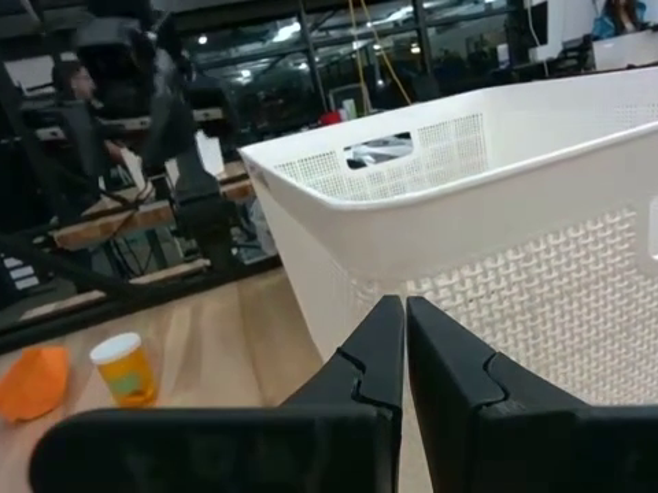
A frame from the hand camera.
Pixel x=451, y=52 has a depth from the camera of 4.169 metres.
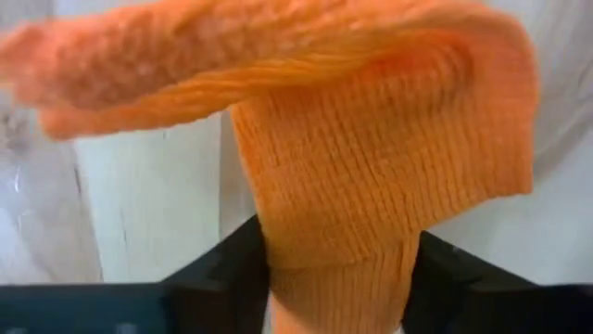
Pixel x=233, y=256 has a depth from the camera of 0.069 metres.
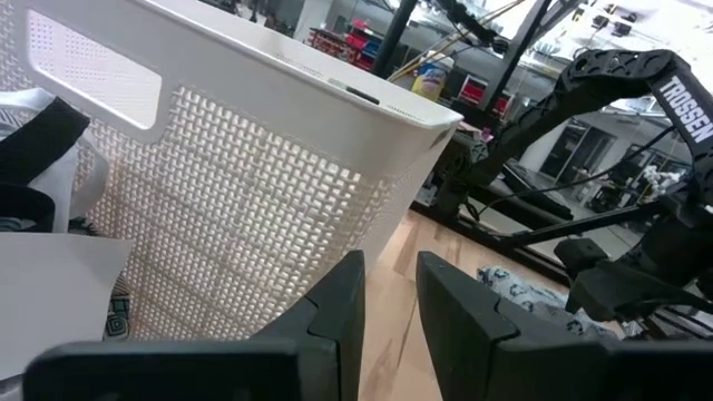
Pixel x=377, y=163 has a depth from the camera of 0.137 metres.
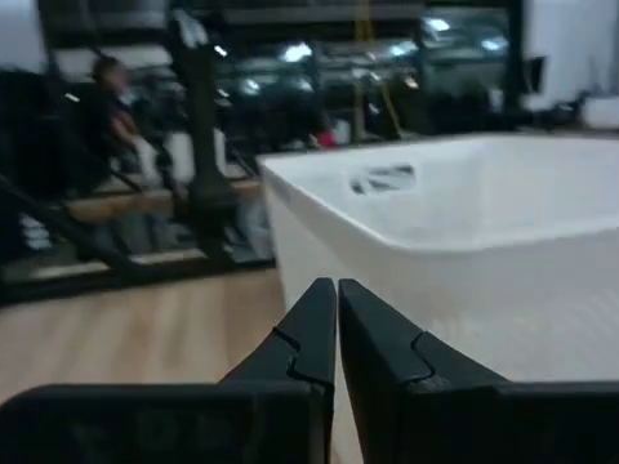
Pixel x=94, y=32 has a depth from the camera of 2.773 metres.
